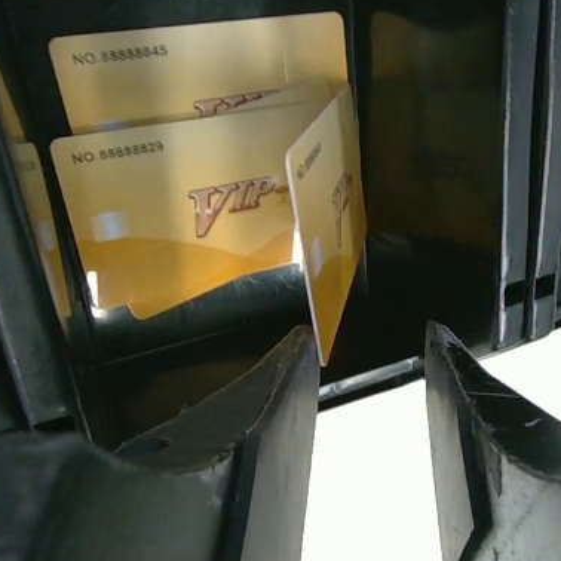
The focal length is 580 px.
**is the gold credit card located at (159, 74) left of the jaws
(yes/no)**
yes

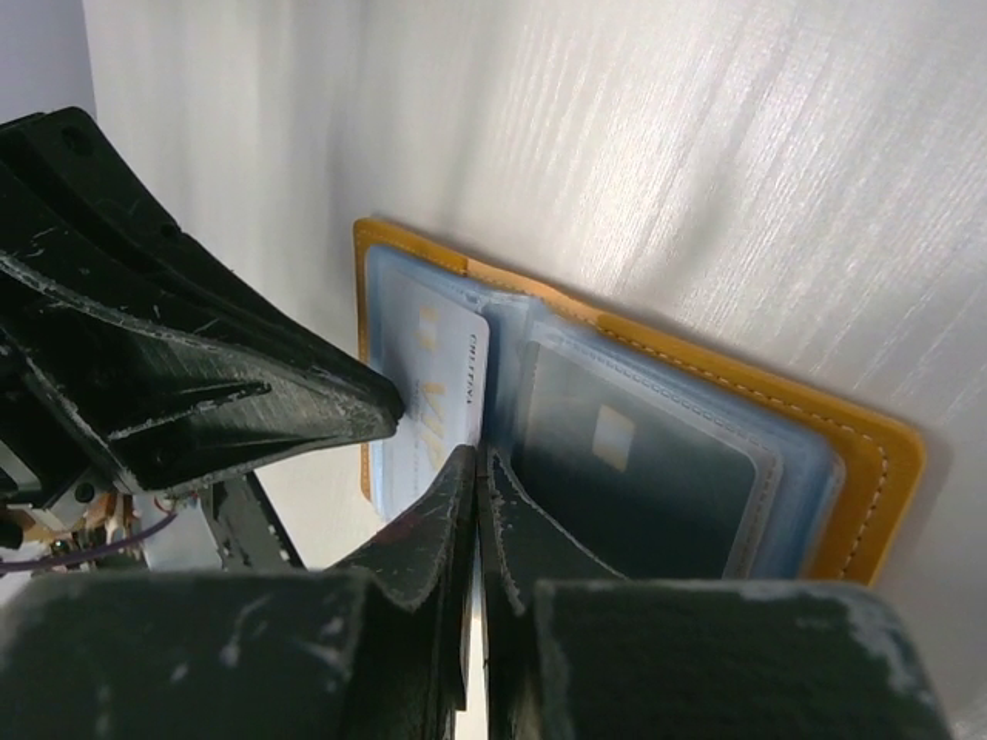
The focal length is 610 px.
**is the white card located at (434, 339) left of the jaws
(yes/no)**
yes

